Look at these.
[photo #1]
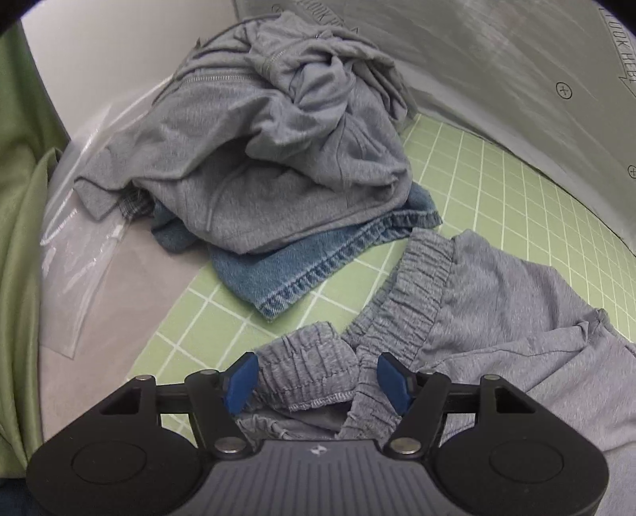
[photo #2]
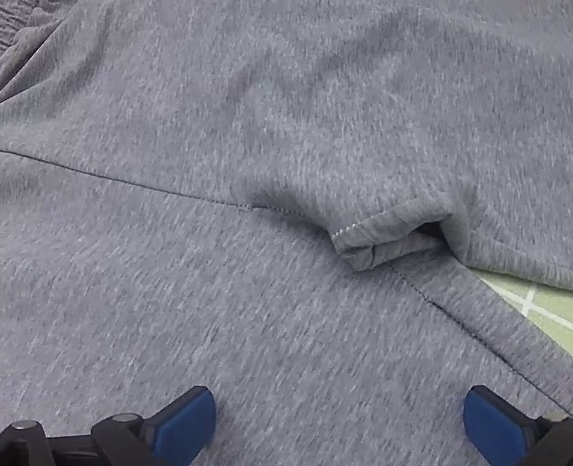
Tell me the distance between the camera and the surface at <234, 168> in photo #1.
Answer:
23.2 centimeters.
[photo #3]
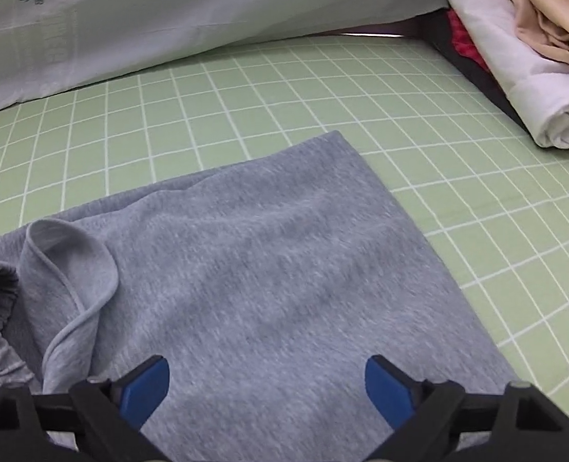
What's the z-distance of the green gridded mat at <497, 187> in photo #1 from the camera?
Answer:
34.4 centimeters.
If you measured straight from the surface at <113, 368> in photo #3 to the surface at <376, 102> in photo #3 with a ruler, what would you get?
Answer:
35.5 centimeters.
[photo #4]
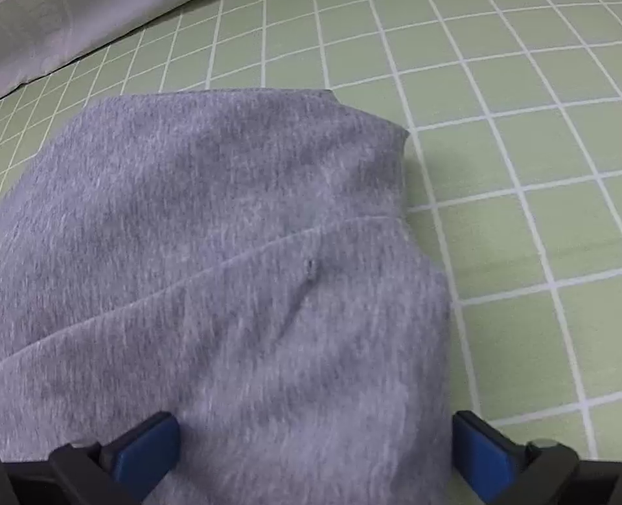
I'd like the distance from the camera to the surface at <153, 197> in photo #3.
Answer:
25.7 centimeters.
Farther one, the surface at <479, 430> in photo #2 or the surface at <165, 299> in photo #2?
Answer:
The surface at <165, 299> in photo #2.
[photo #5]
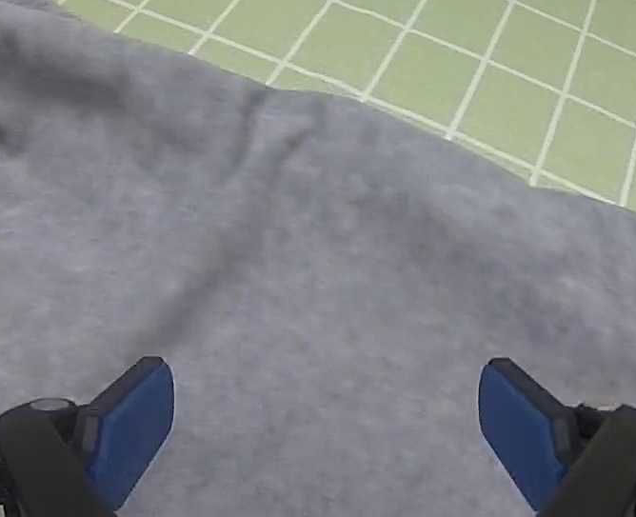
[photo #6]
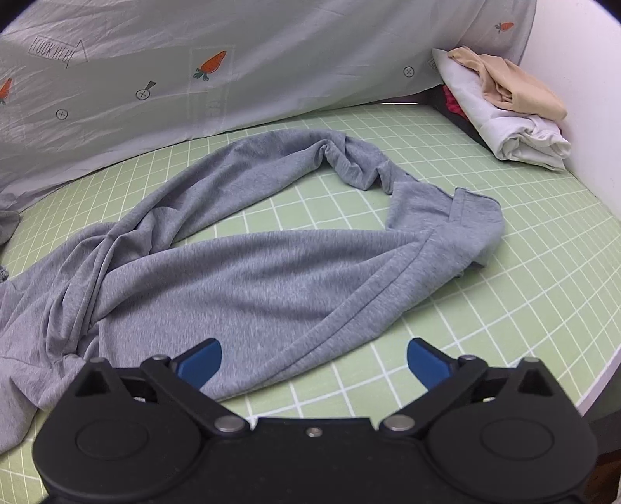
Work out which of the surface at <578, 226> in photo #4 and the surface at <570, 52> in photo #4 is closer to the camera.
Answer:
The surface at <578, 226> in photo #4.
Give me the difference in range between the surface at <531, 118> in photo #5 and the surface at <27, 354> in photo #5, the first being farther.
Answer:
6.6 centimeters.
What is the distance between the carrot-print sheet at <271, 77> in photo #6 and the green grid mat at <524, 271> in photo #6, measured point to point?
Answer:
53.6 centimeters.
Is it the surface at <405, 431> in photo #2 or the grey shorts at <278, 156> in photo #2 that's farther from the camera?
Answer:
The grey shorts at <278, 156> in photo #2.
